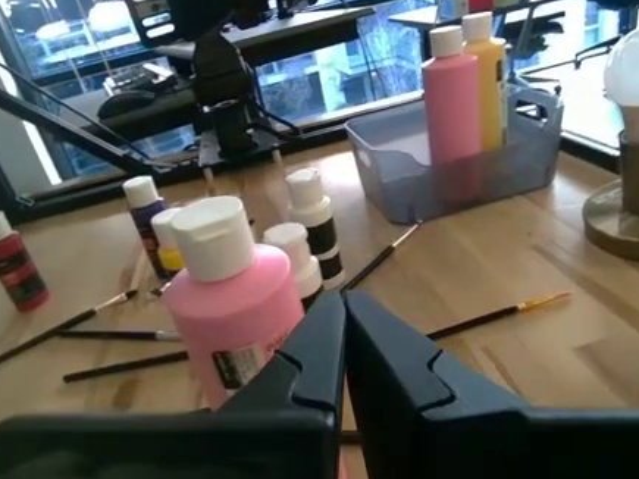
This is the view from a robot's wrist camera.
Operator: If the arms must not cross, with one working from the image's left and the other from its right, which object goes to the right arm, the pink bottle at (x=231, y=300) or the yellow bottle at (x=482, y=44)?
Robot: the yellow bottle
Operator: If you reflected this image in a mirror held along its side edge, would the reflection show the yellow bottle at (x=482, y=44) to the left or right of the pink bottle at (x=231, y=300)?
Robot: left
